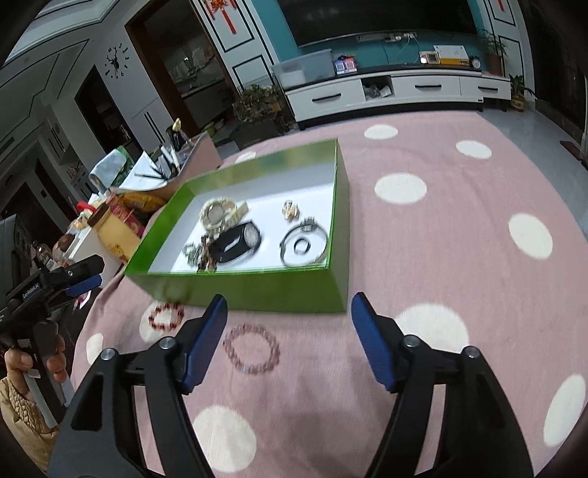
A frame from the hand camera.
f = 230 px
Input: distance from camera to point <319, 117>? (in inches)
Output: 65.4 in
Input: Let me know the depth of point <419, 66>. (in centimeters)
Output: 113.0 cm
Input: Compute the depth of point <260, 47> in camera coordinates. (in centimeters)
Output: 144.7 cm
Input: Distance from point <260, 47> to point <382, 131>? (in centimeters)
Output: 186.0 cm
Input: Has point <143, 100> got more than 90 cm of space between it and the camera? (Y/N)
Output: Y
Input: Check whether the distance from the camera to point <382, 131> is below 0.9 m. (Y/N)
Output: Y
